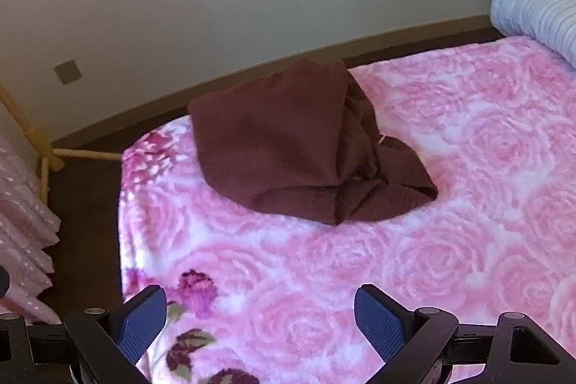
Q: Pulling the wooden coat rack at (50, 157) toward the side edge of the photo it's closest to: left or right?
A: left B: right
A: A
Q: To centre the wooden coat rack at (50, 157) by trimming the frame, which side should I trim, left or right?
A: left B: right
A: B
